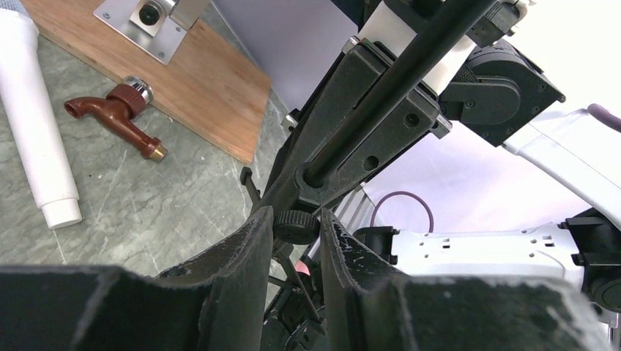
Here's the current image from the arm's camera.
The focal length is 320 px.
Along the camera's depth axis, the wooden board seen at (198, 80) relative to the white microphone seen at (33, 124) is farther.
From the camera's view, relative to the white microphone seen at (33, 124), the wooden board seen at (198, 80) is on the right.
